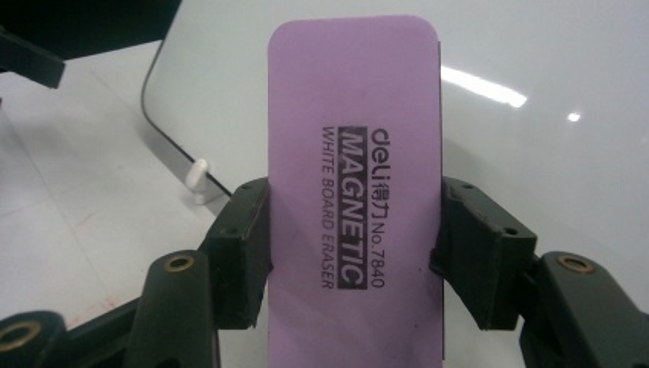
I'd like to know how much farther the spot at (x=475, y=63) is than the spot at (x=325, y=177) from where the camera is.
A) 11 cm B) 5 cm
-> B) 5 cm
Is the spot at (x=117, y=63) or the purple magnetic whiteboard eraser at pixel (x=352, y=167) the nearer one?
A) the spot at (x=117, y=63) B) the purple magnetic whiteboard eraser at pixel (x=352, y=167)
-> B) the purple magnetic whiteboard eraser at pixel (x=352, y=167)
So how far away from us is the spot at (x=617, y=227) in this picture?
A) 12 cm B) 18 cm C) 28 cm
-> A) 12 cm
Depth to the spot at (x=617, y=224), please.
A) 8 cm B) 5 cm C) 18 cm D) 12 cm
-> D) 12 cm
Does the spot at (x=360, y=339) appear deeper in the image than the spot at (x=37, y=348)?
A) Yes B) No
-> A) Yes
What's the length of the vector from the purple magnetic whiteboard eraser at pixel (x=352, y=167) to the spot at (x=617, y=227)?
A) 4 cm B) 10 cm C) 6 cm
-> B) 10 cm
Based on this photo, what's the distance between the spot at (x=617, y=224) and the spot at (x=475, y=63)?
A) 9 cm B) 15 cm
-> A) 9 cm
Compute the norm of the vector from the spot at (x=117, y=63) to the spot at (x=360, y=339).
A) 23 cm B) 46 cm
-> B) 46 cm
